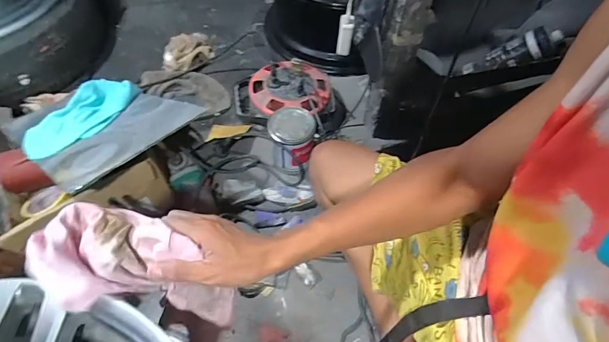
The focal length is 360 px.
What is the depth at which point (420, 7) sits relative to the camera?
1.820 feet

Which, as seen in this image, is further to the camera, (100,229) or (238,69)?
(238,69)

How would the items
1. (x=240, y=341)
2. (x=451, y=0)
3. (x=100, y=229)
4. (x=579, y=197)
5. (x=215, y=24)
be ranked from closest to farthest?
(x=579, y=197), (x=100, y=229), (x=240, y=341), (x=215, y=24), (x=451, y=0)

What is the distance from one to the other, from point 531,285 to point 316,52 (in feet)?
2.907

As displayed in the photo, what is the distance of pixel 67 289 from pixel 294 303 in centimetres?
45.8

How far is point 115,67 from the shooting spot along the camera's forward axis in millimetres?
1069

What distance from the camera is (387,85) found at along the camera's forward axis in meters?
0.690

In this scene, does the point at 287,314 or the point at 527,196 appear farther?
the point at 287,314

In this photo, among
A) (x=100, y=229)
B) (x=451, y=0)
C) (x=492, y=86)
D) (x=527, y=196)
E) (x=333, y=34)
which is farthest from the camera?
(x=451, y=0)

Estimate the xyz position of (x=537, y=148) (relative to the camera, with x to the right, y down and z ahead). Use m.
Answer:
(0.181, -0.017, 0.278)

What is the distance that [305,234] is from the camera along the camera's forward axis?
39.8 centimetres

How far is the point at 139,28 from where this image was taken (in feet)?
3.752

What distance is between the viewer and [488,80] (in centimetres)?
82.3

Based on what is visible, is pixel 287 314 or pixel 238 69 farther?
pixel 238 69

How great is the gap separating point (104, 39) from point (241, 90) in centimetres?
51.8

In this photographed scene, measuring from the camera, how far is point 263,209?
817 mm

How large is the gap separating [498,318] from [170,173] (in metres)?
0.670

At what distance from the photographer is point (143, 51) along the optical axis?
3.660 feet

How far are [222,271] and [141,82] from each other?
30.35 inches

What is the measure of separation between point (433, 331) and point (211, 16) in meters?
1.137

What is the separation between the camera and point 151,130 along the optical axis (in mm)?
659

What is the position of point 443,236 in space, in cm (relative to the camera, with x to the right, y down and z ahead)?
(18.6, 8.8, 47.5)

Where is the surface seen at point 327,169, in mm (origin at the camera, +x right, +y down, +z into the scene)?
(40, -2, 622)
